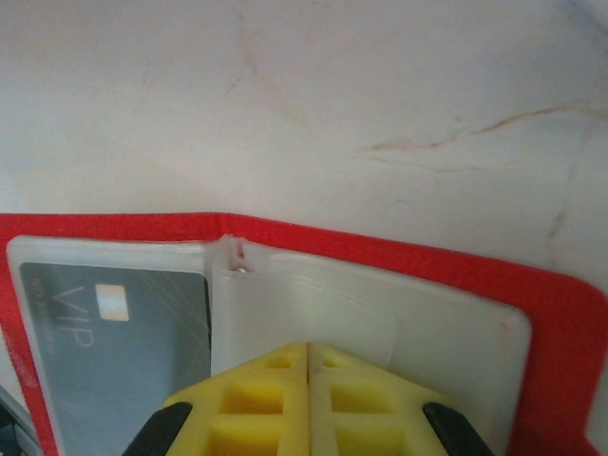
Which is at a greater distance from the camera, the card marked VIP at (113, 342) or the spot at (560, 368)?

The card marked VIP at (113, 342).

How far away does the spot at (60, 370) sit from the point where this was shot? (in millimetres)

110 mm.

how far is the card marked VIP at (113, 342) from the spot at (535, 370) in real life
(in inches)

4.0 in.

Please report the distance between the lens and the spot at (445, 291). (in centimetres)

7.5 cm.

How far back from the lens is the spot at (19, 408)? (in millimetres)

268 mm.

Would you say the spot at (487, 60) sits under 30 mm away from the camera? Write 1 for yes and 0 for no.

0

